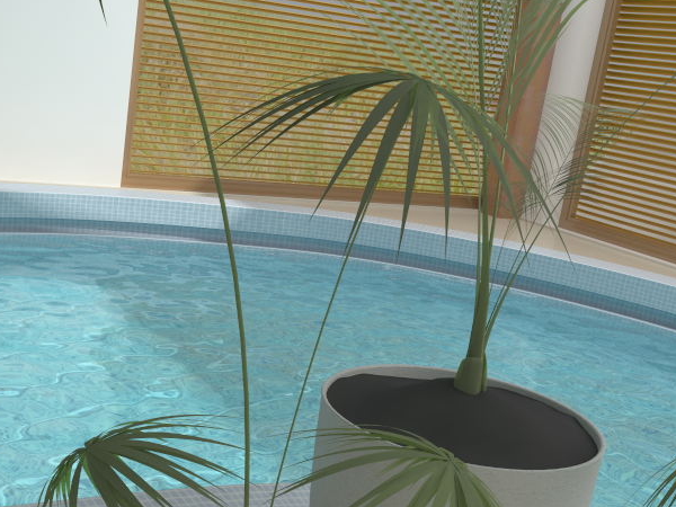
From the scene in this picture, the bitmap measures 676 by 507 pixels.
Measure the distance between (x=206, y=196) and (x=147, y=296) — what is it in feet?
9.50

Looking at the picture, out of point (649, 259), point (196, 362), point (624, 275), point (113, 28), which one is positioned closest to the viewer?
point (196, 362)

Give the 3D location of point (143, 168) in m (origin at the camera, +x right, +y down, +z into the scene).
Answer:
(-3.29, -1.44, 16.79)

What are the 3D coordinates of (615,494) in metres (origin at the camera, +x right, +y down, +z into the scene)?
(1.20, 1.05, 4.40)

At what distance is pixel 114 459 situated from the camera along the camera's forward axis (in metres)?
1.55

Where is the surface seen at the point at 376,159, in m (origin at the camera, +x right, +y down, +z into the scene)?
(0.04, -0.11, 1.17)

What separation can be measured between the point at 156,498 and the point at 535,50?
1.07m

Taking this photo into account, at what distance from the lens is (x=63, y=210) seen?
25.6 feet

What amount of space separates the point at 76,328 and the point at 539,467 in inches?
152

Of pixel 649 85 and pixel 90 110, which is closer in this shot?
pixel 90 110

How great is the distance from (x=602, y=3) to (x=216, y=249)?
15.5 ft

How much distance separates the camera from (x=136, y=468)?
3.85 m

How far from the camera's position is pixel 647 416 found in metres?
5.56

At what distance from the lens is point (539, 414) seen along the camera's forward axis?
7.76ft

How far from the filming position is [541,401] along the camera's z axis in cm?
259

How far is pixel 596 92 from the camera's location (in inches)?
403

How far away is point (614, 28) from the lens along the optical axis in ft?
33.2

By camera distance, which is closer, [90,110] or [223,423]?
[223,423]

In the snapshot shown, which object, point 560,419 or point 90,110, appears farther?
point 90,110

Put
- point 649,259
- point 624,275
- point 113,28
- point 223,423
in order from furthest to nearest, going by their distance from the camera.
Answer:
point 649,259 > point 113,28 > point 624,275 > point 223,423

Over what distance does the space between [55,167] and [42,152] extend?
0.56 feet

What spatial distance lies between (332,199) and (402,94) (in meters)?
8.89

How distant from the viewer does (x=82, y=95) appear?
8449 millimetres
